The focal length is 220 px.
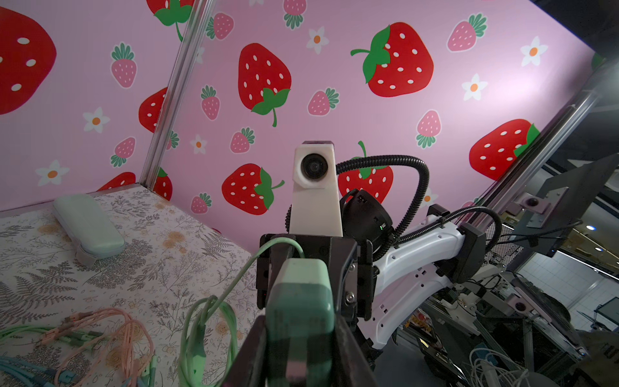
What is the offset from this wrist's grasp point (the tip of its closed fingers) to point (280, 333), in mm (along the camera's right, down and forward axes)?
(-7, -3, -9)

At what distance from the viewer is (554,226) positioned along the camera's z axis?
523 mm

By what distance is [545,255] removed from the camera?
1.572ft

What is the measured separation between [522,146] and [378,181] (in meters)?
0.402

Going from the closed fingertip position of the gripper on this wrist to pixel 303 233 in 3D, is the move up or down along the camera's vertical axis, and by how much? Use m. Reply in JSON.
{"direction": "up", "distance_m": 0.026}

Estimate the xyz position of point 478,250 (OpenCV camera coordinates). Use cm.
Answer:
(30.3, 7.5, 36.7)

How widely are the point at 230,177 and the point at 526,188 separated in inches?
35.72

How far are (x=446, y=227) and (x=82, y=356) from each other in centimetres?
60.7

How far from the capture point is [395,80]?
0.611 meters

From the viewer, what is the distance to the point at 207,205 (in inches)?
31.27

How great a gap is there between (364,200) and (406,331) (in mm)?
828

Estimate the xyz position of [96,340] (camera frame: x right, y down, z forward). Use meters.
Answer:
(-0.319, 0.200, 0.337)

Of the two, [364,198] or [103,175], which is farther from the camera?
[103,175]

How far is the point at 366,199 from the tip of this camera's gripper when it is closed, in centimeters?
19.4

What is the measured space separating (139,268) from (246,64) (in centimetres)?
59.0

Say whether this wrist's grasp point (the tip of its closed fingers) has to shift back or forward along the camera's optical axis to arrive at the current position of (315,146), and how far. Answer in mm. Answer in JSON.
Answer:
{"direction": "forward", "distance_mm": 80}

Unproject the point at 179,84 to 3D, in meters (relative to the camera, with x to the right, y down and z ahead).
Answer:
(-0.381, -0.346, 0.679)

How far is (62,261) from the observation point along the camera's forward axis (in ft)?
1.352

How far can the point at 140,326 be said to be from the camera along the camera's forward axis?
391 millimetres

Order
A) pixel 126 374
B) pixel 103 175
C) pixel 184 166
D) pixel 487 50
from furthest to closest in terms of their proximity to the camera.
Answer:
1. pixel 184 166
2. pixel 103 175
3. pixel 487 50
4. pixel 126 374

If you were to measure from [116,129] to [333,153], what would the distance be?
69.3cm

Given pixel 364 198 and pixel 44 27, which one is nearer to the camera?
pixel 364 198

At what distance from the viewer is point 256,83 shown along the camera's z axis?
2.183ft

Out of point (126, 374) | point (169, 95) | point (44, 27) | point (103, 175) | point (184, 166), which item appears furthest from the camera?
point (184, 166)

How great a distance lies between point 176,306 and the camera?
0.456m

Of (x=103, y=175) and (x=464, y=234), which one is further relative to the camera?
(x=103, y=175)

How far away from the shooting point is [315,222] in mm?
184
